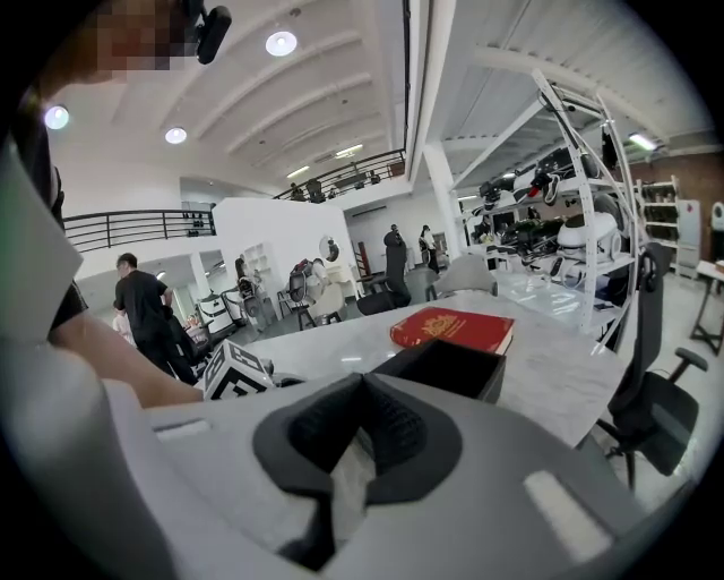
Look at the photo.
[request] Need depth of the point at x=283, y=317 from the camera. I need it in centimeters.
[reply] It's 397.2 cm away.
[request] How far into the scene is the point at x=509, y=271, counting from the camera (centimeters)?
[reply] 204.4 cm from the camera.
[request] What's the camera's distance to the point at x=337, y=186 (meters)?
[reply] 4.758 m, roughly.
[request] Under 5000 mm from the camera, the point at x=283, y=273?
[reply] yes
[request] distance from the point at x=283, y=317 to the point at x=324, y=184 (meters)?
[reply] That's roughly 4.339 m.
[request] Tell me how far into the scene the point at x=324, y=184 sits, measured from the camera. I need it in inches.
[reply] 198.0 in, roughly.
